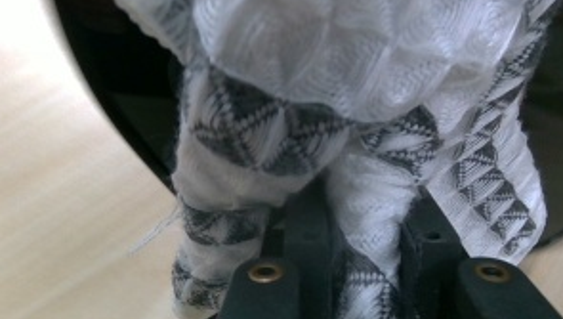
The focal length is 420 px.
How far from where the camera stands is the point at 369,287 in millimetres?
78

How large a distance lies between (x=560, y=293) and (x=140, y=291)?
0.167m

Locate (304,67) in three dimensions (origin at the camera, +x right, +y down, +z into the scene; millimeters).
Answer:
(4, -16, 73)

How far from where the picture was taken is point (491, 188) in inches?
4.25

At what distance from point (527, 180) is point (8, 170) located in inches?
8.36

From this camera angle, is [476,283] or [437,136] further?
[437,136]

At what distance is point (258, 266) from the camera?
71 millimetres

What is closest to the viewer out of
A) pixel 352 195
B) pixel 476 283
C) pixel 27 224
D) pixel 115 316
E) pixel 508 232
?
pixel 476 283

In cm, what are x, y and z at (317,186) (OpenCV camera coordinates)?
(0.8, 0.6, 9.4)

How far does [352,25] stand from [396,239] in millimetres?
43

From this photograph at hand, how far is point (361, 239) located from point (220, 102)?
0.126 ft

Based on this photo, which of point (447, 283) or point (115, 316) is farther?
point (115, 316)

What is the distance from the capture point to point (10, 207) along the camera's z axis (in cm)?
18.5

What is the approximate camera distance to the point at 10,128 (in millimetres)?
215

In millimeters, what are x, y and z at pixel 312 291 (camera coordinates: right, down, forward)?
(6, 24, 75)

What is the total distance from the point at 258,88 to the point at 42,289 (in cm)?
13.6

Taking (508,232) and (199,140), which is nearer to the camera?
(199,140)

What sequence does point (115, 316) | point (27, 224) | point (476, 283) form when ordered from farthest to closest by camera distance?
1. point (27, 224)
2. point (115, 316)
3. point (476, 283)

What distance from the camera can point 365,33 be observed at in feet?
0.233

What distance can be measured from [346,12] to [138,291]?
0.134m

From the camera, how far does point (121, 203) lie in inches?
7.32

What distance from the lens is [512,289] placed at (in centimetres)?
6.2

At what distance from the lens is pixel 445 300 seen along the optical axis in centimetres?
7.4
